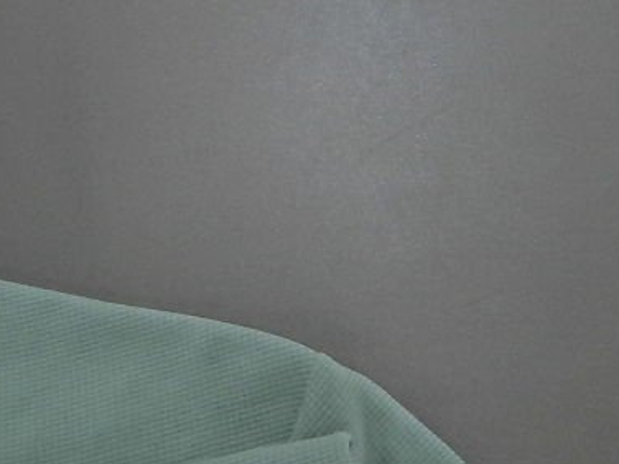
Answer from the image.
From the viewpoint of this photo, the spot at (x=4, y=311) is 27.7 centimeters away.
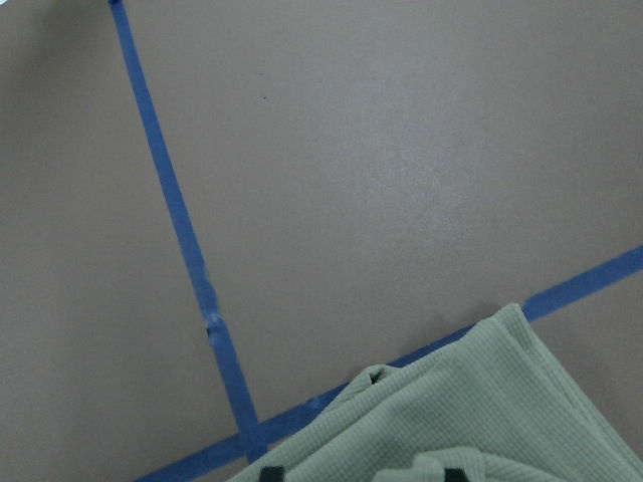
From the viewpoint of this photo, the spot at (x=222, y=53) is 31.9 centimeters away.
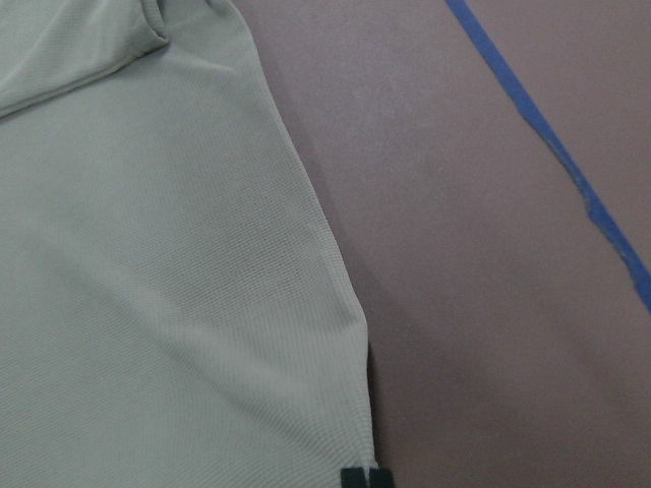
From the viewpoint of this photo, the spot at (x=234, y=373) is 24.5 centimeters away.
